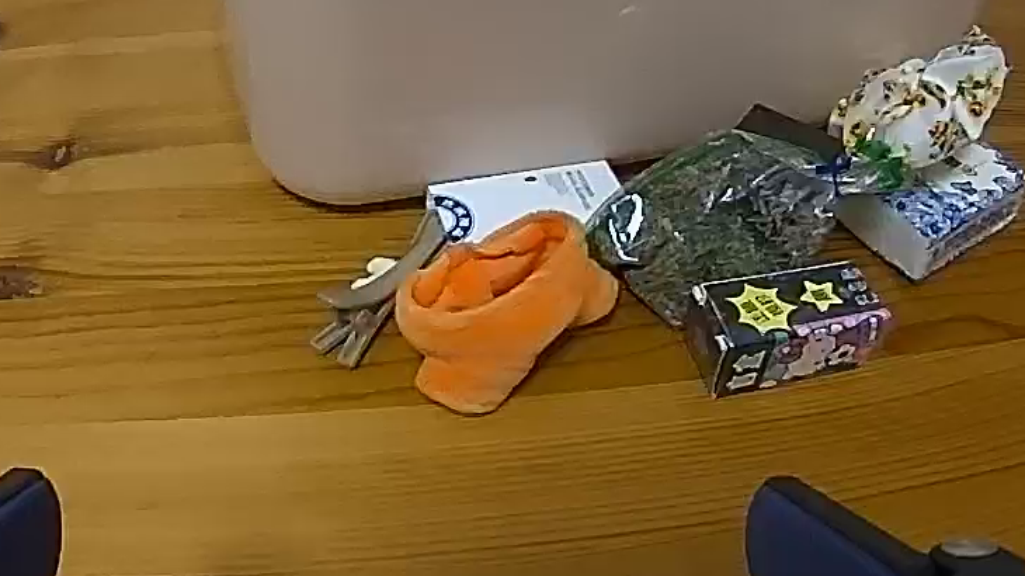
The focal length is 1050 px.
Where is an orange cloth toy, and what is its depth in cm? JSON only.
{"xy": [492, 306], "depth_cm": 26.5}
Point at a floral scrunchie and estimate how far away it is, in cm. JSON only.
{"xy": [927, 103], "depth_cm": 28.4}
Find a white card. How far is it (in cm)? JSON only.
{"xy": [520, 201], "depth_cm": 31.4}
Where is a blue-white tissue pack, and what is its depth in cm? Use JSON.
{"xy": [948, 208], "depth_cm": 30.1}
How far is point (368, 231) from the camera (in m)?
0.326
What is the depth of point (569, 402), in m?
0.275
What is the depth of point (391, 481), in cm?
25.8
